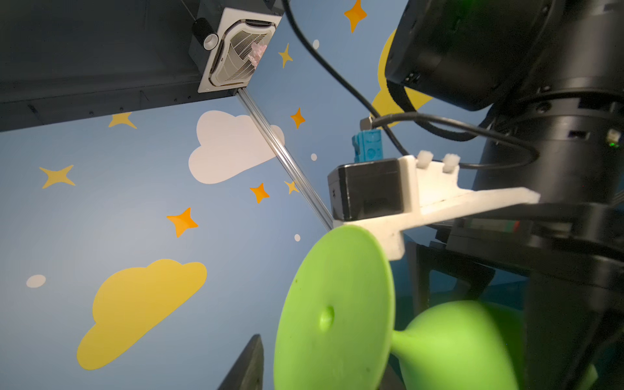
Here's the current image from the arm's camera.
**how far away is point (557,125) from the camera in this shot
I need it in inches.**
4.2

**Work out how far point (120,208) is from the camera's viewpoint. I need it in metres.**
0.478

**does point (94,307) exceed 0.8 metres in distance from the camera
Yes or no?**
no

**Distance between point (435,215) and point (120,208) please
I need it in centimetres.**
60.2

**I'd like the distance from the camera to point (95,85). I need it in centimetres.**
46.4

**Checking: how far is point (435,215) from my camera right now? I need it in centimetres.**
9.1

